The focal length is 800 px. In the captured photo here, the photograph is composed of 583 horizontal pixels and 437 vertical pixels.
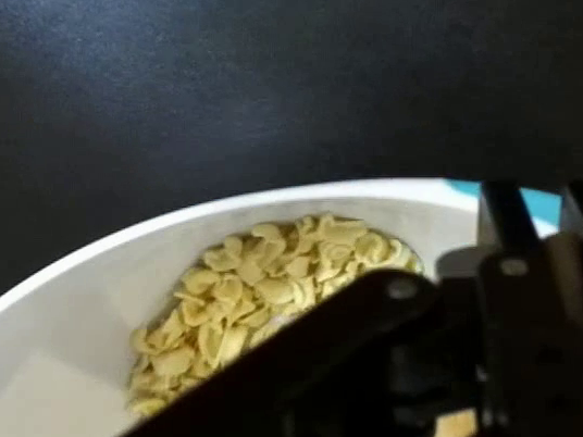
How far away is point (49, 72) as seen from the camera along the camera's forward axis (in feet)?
1.330

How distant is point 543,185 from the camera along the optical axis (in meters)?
0.387

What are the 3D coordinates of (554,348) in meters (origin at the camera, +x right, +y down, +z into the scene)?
(0.033, 0.016, 0.097)

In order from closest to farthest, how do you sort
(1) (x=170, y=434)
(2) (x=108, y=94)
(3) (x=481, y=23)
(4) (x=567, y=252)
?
(1) (x=170, y=434) < (4) (x=567, y=252) < (3) (x=481, y=23) < (2) (x=108, y=94)

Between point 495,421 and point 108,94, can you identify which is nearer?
point 495,421

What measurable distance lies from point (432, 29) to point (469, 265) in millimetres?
258

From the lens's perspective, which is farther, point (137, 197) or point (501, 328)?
point (137, 197)

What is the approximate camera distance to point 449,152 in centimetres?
38.8

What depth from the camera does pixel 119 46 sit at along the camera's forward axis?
1.304 feet

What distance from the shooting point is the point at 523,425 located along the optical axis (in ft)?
0.277

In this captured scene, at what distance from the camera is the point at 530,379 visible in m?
0.092

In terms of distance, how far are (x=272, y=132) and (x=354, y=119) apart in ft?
0.133

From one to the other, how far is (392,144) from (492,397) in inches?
11.68

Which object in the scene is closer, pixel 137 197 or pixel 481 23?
pixel 481 23

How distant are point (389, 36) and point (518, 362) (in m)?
0.302

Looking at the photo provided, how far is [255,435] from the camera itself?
0.309ft

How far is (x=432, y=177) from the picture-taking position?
1.285 feet

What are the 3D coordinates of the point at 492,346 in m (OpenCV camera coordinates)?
(0.026, 0.017, 0.102)

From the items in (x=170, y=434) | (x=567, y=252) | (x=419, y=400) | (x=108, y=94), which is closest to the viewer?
(x=170, y=434)

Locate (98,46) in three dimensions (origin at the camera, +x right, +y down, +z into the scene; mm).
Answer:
(-92, -84, 399)

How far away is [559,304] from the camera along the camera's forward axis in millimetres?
114

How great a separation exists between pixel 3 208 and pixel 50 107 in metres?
0.057

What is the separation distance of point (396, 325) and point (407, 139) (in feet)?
0.934
